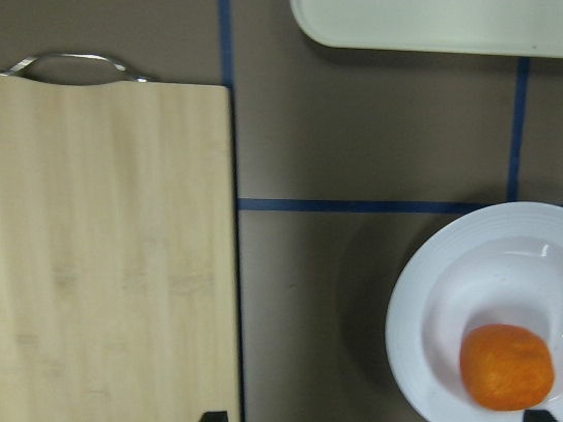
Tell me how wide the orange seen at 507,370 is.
7.3 centimeters
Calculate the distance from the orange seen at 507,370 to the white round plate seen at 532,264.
10.2 centimeters
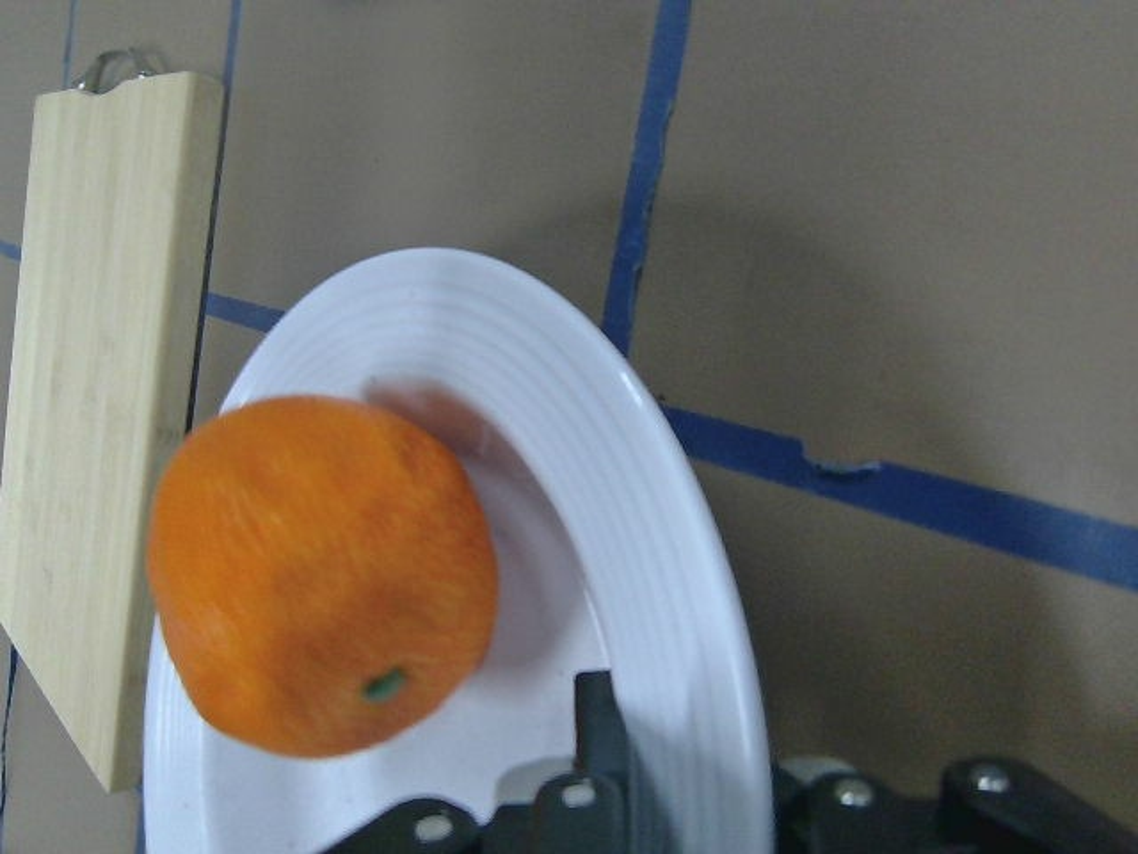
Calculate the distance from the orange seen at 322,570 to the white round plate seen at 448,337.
5.3 centimeters
